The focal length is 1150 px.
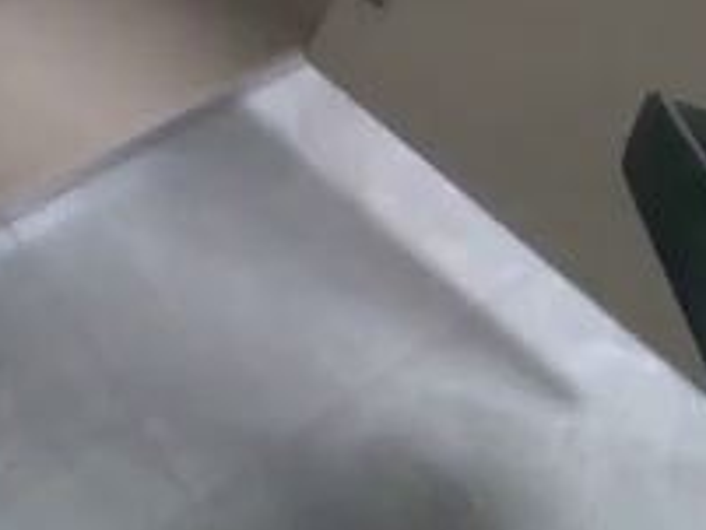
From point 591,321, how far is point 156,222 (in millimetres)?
390

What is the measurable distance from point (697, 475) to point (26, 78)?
63.6 cm

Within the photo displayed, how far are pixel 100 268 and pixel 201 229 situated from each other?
96 millimetres

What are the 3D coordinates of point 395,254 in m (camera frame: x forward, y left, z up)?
(1.014, -0.031, 0.010)

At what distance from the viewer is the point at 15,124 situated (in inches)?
30.97

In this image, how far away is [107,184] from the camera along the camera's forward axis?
0.94 meters

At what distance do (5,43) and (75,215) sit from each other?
17.0cm

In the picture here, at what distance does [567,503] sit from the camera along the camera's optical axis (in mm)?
973

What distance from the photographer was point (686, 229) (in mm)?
127

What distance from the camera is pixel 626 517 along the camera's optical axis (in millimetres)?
985

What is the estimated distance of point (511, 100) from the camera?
831 mm

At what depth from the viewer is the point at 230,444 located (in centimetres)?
89.1

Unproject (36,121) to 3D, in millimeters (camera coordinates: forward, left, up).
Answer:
(794, 228, 103)

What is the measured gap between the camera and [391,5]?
831 mm

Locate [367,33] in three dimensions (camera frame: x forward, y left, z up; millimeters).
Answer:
(863, -7, 174)

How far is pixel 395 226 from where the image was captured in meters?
1.03
